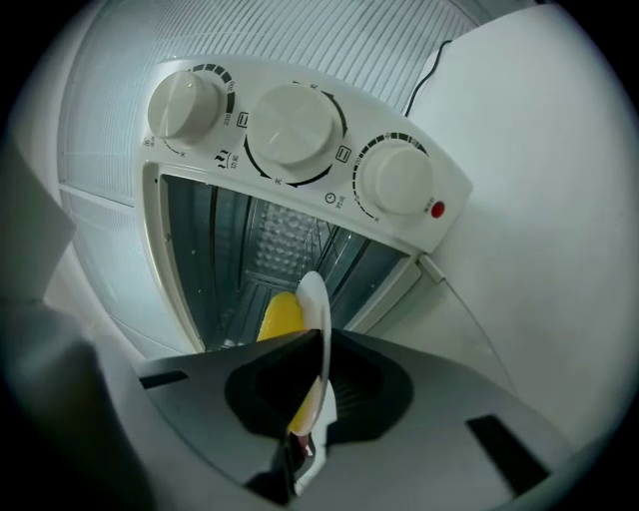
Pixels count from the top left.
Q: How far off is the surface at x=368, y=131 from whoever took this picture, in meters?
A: 0.065m.
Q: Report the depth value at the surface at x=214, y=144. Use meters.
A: 0.060m.
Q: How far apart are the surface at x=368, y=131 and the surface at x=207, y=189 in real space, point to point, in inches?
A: 6.2in.
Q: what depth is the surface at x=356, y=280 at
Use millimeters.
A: 190mm.
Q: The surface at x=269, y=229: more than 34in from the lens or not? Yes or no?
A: No.
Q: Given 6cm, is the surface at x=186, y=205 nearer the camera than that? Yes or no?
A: No.
